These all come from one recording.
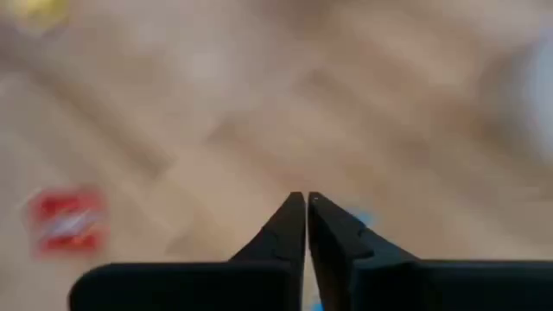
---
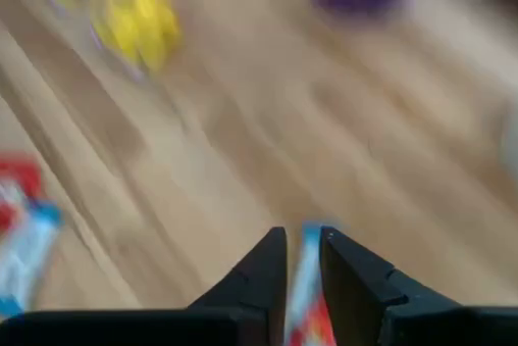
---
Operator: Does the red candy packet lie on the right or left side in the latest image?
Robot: left
